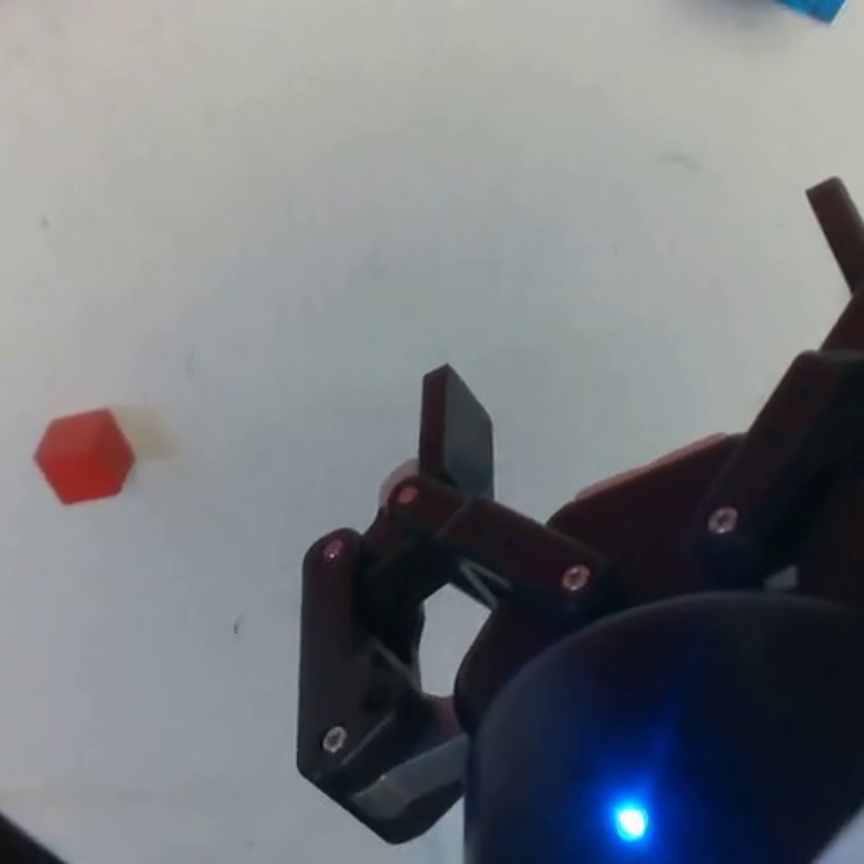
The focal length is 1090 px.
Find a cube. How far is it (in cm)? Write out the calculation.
Position in the image: (83, 458)
Opposite edges: (63, 417), (107, 496)
Apparent size = √((107 − 63)² + (496 − 417)²) = 90 px
Actual size ≈ 4.2 cm
Depth = focal length × actual size ÷ apparent size = 1090 × 4.2 ÷ 90 = 50.9 cm
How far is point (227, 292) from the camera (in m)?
0.470
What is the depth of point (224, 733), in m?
0.663
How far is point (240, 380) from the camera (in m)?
0.499
